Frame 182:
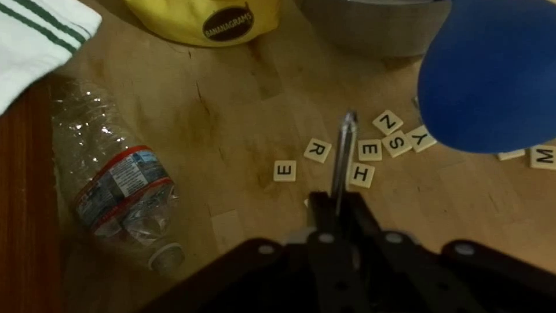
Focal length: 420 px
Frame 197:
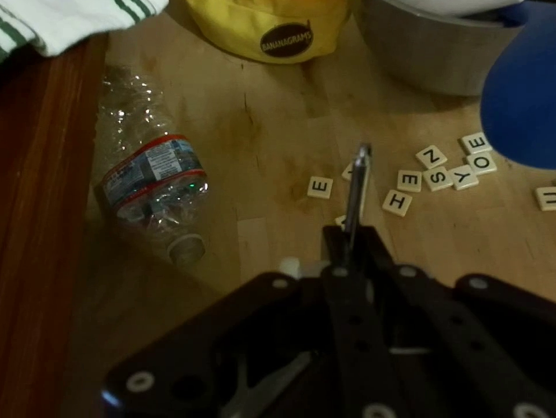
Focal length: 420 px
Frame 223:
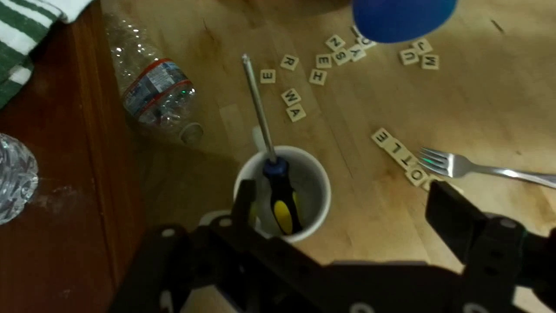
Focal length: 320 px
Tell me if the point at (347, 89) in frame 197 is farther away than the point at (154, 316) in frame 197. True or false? true
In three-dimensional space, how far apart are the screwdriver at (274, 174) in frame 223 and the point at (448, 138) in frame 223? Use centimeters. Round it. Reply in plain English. The point at (448, 138) in frame 223 lies at a distance from the screwdriver at (274, 174) in frame 223 of about 22 cm.
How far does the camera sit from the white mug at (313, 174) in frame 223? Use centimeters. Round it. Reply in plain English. From where the picture was taken, the white mug at (313, 174) in frame 223 is about 28 cm away.
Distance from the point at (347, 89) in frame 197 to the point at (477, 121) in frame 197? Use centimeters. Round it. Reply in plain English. The actual distance between the point at (477, 121) in frame 197 and the point at (347, 89) in frame 197 is close to 12 cm.
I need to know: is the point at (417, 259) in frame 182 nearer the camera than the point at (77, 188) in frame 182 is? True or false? true
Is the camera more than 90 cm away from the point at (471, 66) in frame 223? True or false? false
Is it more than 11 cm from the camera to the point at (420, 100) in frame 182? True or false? true
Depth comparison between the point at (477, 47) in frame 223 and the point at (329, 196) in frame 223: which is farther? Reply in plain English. Out of the point at (477, 47) in frame 223 and the point at (329, 196) in frame 223, the one further from the camera is the point at (477, 47) in frame 223.
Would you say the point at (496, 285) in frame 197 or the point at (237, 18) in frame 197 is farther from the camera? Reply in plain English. Of the two, the point at (496, 285) in frame 197 and the point at (237, 18) in frame 197, the farther is the point at (237, 18) in frame 197.
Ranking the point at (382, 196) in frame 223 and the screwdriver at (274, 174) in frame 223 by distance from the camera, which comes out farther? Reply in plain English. Of the point at (382, 196) in frame 223 and the screwdriver at (274, 174) in frame 223, the more distant from the viewpoint is the point at (382, 196) in frame 223.
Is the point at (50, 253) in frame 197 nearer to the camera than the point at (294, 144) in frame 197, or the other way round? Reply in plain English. Depth-wise, of the point at (294, 144) in frame 197 and the point at (50, 253) in frame 197, the nearer is the point at (50, 253) in frame 197.
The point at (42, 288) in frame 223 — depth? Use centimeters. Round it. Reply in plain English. The distance between the lens and the point at (42, 288) in frame 223 is 20 cm.
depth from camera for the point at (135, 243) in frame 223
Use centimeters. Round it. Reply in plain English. The point at (135, 243) in frame 223 is at a depth of 22 cm.
